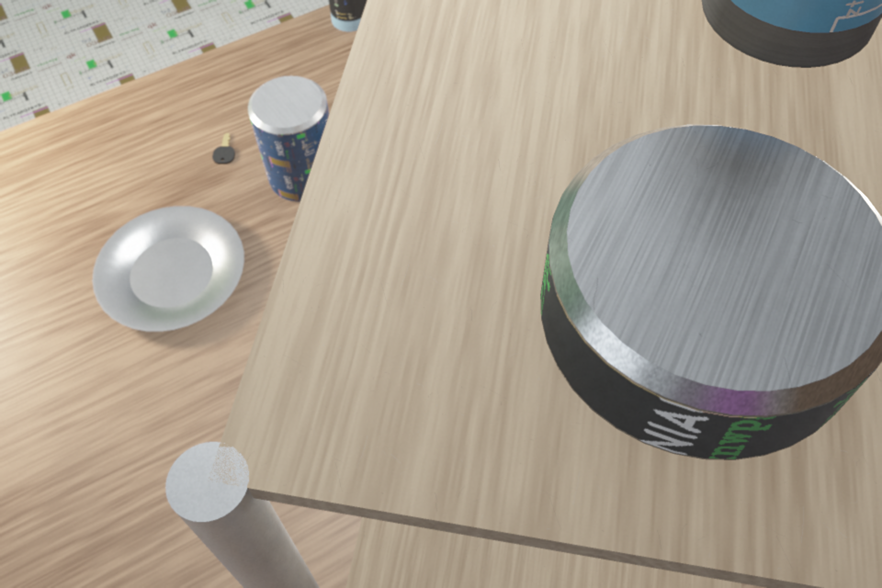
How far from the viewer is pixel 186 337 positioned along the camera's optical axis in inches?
31.72

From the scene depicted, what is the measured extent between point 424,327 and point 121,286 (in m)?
0.662

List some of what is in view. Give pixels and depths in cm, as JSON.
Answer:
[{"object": "plate", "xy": [168, 268], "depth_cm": 84.2}]

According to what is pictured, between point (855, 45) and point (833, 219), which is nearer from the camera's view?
point (833, 219)

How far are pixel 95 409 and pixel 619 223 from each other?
0.669 metres

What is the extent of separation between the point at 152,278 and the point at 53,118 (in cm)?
26.1

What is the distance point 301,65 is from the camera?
3.248 ft

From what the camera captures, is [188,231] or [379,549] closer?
[379,549]

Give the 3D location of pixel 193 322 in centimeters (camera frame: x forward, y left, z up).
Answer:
(79.7, 22.8, -2.7)

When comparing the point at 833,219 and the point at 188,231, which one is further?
the point at 188,231

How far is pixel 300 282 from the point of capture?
246mm

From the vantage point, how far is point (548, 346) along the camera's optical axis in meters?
0.228

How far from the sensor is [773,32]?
27.8 cm

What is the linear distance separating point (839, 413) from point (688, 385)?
5.9cm

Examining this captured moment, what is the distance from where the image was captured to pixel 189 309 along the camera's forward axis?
81.0 cm

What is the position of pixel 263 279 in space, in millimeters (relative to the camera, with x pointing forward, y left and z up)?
(838, 172, 14)

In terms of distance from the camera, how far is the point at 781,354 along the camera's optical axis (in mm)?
192

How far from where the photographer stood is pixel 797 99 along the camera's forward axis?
279mm
